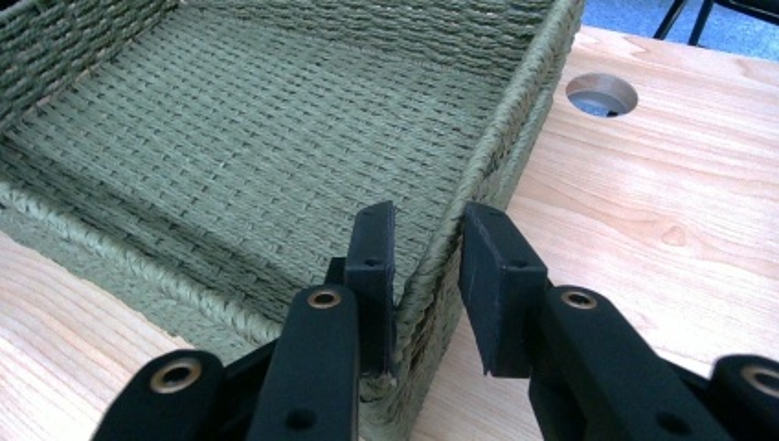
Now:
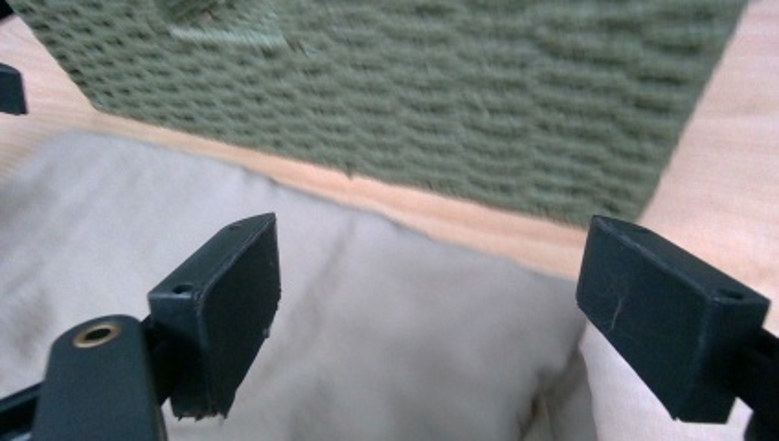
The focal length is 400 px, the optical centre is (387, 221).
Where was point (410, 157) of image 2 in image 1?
out of view
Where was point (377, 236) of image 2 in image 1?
out of view
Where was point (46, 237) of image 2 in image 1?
out of view
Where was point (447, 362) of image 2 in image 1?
out of view
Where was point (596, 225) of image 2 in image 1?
on the gripper
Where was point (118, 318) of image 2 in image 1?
on the gripper
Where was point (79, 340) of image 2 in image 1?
on the gripper
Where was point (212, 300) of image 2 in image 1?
on the gripper
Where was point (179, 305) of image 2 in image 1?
on the gripper
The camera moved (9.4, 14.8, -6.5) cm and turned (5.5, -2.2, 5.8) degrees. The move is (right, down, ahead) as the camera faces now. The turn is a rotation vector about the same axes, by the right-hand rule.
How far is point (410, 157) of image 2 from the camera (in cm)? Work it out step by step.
In image 1: out of view, so can't triangulate
Depth ≈ 18.4 cm
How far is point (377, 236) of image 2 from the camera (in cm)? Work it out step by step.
In image 1: out of view, so can't triangulate
Depth ≈ 18.6 cm
